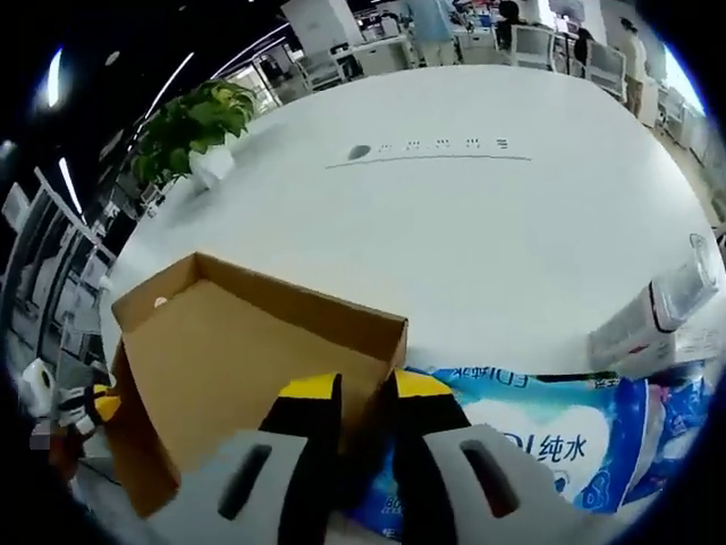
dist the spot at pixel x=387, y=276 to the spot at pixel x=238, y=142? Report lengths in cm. approx. 90.7 centimetres
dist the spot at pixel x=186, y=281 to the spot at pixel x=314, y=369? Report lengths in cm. approx. 23.3 centimetres
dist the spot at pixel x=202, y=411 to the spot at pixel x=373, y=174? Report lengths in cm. approx. 33.3 centimetres
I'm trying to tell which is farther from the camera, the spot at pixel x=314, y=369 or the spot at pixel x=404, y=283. the spot at pixel x=404, y=283
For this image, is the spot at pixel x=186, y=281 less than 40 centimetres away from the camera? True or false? true
